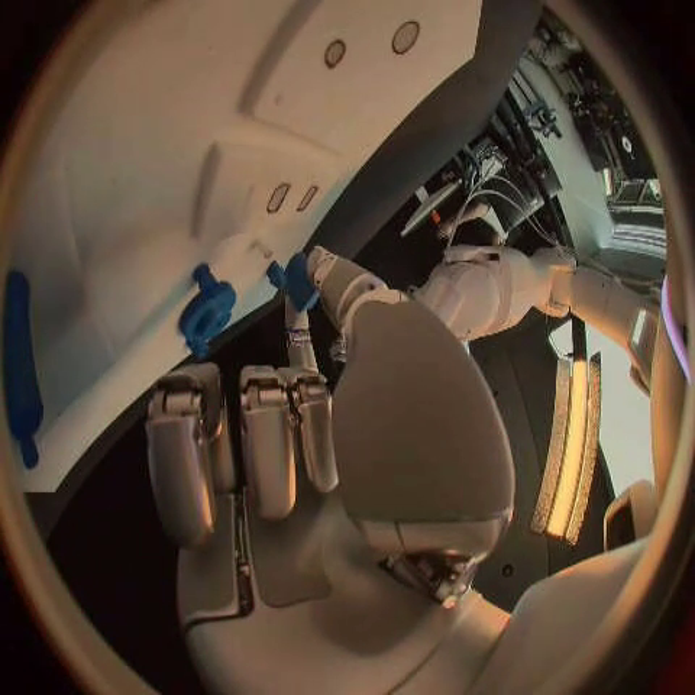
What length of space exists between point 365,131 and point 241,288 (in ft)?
0.579

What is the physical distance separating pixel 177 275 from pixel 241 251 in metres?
0.058

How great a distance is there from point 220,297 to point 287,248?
98mm

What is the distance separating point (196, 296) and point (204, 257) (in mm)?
37

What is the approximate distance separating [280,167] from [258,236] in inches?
2.51

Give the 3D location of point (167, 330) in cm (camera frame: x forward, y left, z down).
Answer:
(13.0, 15.0, -1.2)

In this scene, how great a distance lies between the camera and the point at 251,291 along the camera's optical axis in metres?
0.229

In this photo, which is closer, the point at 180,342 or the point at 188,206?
the point at 188,206

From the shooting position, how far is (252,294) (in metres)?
0.238

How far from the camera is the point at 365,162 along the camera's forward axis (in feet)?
0.563

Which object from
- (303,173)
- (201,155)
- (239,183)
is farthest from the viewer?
(303,173)

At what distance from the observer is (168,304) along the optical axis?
0.111 m

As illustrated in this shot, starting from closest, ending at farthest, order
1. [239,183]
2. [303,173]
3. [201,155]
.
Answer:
1. [201,155]
2. [239,183]
3. [303,173]

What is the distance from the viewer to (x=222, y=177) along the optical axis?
7.2 cm

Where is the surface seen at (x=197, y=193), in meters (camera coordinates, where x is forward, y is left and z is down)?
(0.071, 0.072, -0.062)

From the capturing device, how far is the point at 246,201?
0.324 ft

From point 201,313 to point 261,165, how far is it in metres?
0.111

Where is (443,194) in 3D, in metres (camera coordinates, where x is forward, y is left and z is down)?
(1.135, -0.737, -0.884)

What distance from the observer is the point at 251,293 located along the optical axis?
0.763 ft

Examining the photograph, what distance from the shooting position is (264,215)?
12.3 cm

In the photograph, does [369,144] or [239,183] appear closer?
[239,183]

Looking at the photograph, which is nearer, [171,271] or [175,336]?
[171,271]

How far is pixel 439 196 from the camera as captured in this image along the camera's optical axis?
3.790 ft
